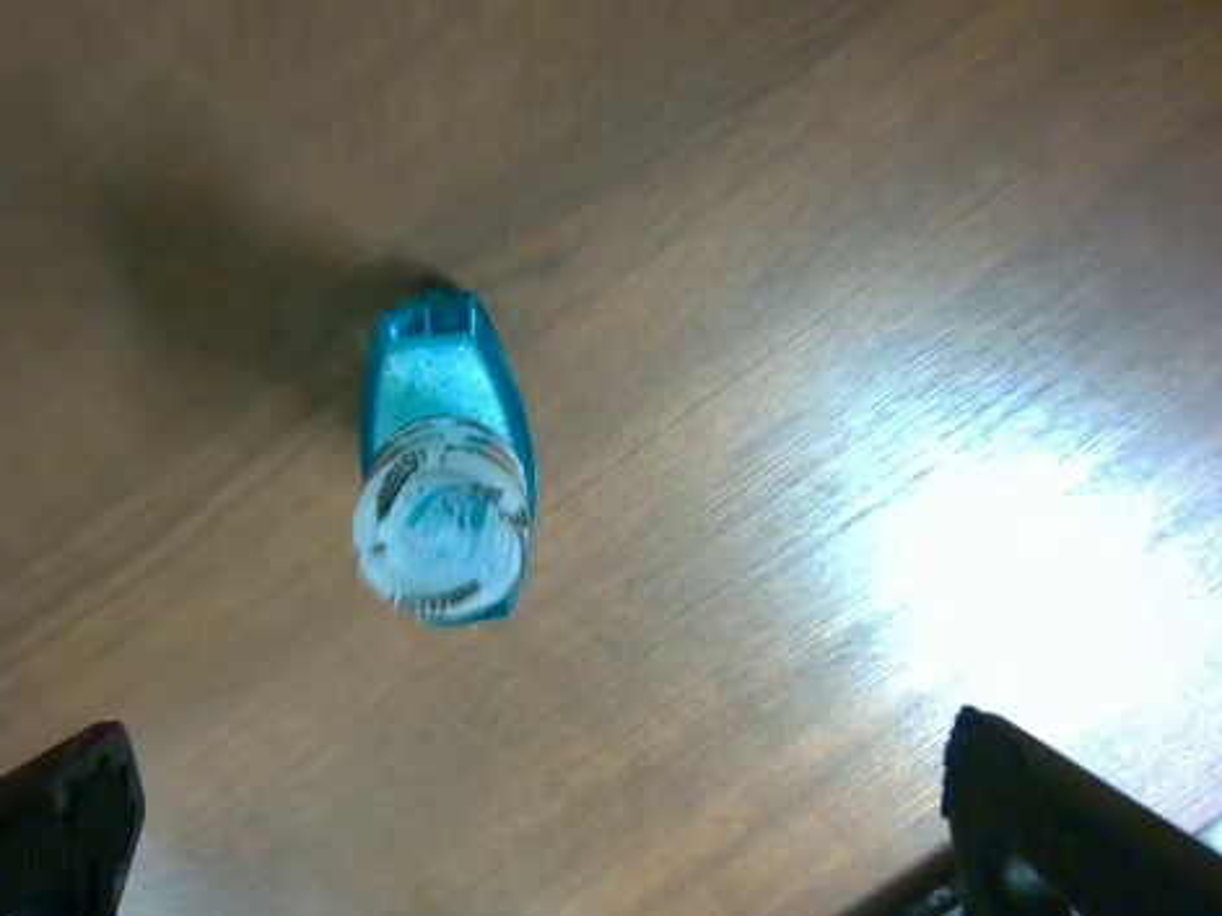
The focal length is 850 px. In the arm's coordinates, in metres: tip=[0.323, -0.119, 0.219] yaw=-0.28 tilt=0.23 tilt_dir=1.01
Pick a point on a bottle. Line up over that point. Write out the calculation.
Bottle: pixel (447, 502)
Where the gripper would land: (492, 595)
Error right in the image ~ -0.008 m
Error up in the image ~ 0.017 m
Image right, in the arm's axes = (cos(yaw), sin(yaw)) = (cos(-0.28), sin(-0.28)) = (0.961, -0.276)
Image up, in the arm's axes = (-sin(yaw), cos(yaw)) = (0.276, 0.961)
Move = error right * image right + error up * image up = -0.008 * (0.961, -0.276) + 0.017 * (0.276, 0.961) = (-0.003, 0.019) m
Target = tip + move = (0.323, -0.119) + (-0.003, 0.019) = (0.320, -0.100) m
Length of the move = sqrt((-0.003)**2 + 0.019**2) = 0.019 m
Lined up before moving (within 0.02 m)? 0.019 < 0.02, so yes
